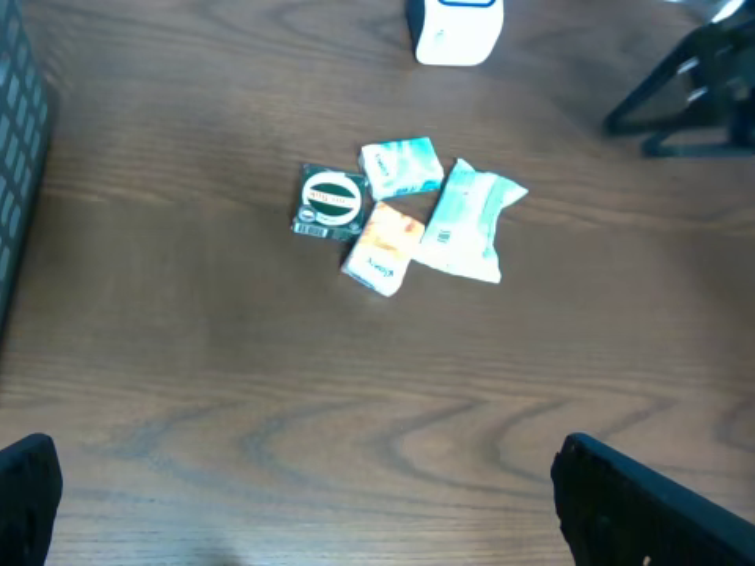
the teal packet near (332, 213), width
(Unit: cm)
6.2 cm wide.
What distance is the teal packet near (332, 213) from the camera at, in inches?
About 18.7 in.
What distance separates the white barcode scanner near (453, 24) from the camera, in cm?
Its depth is about 53.7 cm.
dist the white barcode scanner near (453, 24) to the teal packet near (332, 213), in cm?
That's roughly 25.5 cm.
